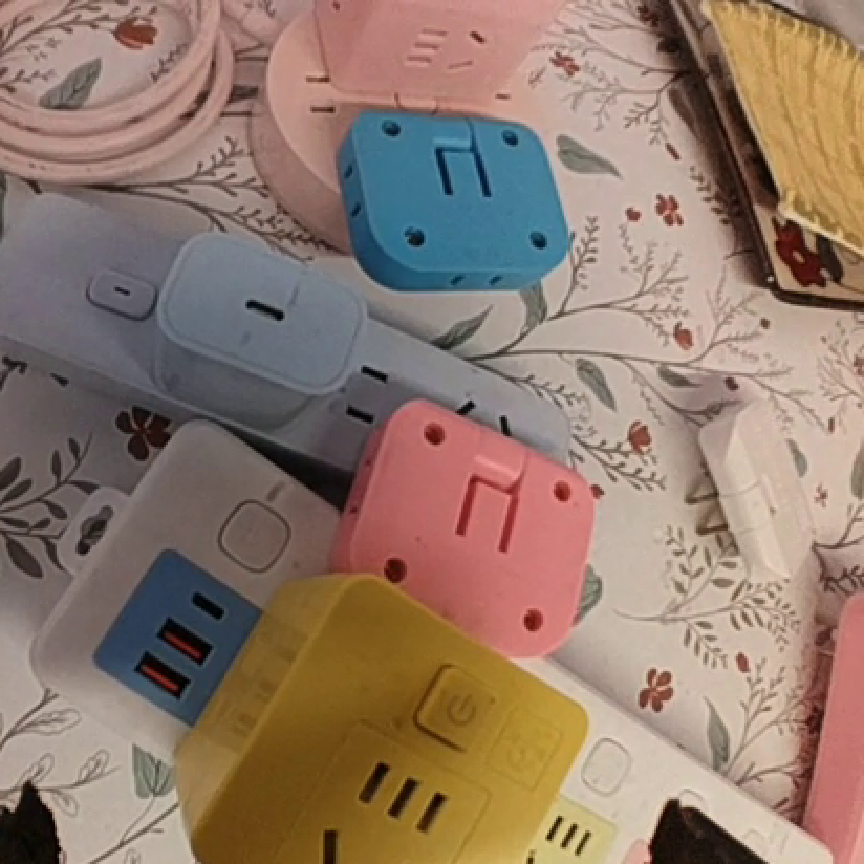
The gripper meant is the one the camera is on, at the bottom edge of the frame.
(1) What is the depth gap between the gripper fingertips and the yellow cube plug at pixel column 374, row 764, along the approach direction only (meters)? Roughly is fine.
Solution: It's 0.02 meters.
